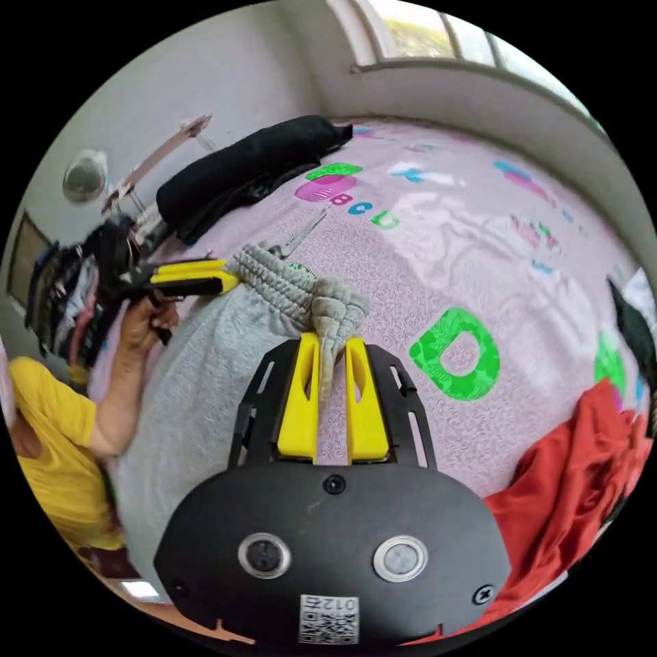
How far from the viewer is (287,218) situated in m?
0.321

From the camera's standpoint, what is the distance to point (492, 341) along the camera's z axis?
150mm

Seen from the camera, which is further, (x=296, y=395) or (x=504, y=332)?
(x=504, y=332)

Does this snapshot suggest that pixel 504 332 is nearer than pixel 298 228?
Yes

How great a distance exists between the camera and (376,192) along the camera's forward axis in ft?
0.920

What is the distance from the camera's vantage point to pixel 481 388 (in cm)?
14.0

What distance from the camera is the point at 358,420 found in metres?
0.069

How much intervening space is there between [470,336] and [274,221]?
1.229 ft

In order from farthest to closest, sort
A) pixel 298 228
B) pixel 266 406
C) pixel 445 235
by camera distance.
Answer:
1. pixel 298 228
2. pixel 445 235
3. pixel 266 406

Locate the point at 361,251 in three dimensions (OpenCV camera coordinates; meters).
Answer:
(0.041, -0.109, 0.236)

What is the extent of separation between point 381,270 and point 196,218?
1.666ft

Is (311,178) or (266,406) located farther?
(311,178)

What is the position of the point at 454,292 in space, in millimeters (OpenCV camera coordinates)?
(134, -46, 180)

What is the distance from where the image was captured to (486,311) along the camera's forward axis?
161 mm

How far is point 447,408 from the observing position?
14.4 centimetres

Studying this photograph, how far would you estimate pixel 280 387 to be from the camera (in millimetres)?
81

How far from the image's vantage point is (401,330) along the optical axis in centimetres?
18.4

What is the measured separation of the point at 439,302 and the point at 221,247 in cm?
43.5

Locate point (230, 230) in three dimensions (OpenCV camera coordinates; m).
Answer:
(-0.239, -0.248, 0.384)

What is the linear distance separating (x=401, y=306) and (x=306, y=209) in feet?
0.869

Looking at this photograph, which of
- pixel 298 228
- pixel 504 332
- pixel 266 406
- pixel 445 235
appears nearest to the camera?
pixel 266 406

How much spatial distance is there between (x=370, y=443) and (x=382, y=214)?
301mm

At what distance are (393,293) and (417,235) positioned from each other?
0.101 metres
